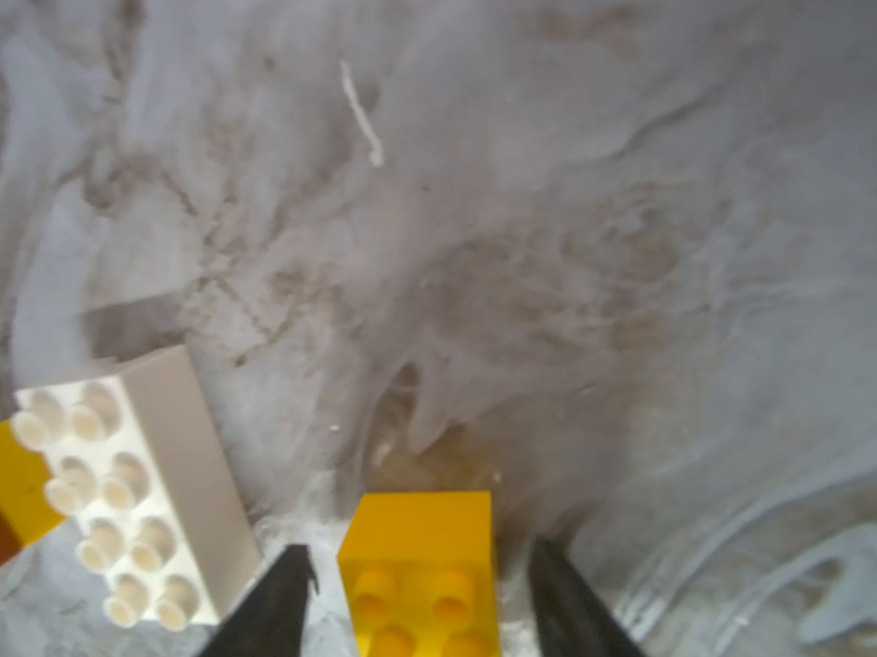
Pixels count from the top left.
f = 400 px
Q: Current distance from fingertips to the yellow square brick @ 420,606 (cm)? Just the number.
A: 1.2
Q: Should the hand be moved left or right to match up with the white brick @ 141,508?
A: left
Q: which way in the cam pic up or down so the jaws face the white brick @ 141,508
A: up
